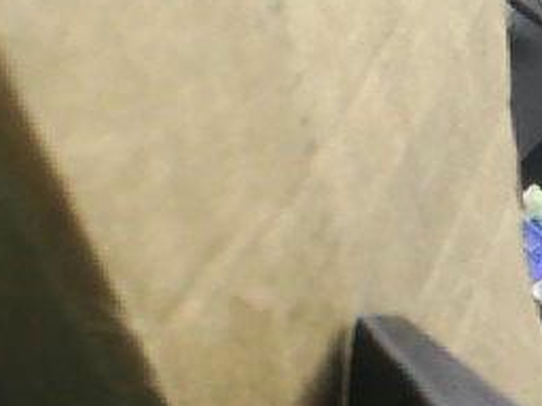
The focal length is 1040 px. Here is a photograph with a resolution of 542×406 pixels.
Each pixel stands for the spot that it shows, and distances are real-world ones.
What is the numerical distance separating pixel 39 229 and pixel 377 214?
6.4cm

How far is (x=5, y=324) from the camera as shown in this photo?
0.313ft

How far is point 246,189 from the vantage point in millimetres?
106

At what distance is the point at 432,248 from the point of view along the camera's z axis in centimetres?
15.9

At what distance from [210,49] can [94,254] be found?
0.025 meters

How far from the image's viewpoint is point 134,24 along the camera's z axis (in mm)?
87

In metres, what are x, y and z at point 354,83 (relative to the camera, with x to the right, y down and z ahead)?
(0.010, -0.015, 0.129)

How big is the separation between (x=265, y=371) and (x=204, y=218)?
0.021 m

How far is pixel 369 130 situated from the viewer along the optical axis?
0.134 meters

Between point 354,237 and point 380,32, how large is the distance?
1.04 inches

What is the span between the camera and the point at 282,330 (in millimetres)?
115

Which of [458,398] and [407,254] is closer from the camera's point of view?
[458,398]

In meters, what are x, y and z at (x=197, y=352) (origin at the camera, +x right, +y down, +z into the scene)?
(-0.007, 0.014, 0.099)

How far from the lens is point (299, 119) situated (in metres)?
0.116

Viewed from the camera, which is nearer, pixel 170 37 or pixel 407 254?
pixel 170 37

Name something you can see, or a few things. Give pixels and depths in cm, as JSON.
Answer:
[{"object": "box", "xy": [132, 94], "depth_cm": 8.7}]

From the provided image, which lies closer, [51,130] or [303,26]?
[51,130]

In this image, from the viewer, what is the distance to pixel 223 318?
103mm
